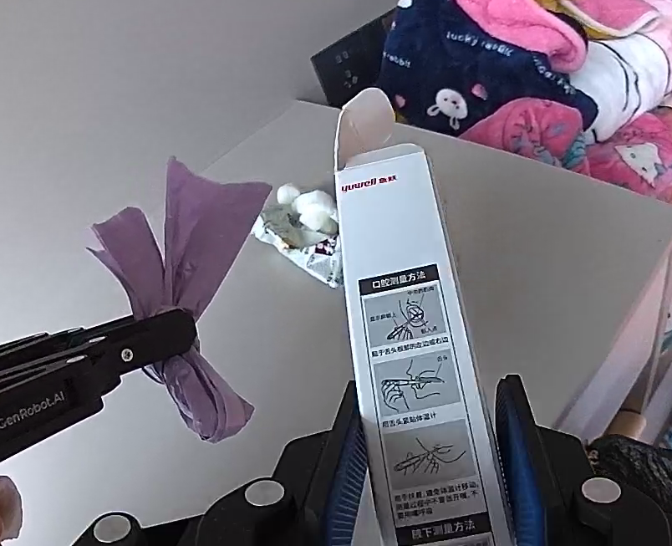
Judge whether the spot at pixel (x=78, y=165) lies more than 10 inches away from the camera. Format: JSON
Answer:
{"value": true}
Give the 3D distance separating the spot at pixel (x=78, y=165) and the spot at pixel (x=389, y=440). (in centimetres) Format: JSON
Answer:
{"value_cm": 51.9}
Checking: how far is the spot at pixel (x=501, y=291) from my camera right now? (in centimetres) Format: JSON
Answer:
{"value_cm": 32.3}
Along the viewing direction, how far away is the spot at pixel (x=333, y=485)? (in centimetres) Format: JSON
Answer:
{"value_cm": 8.2}
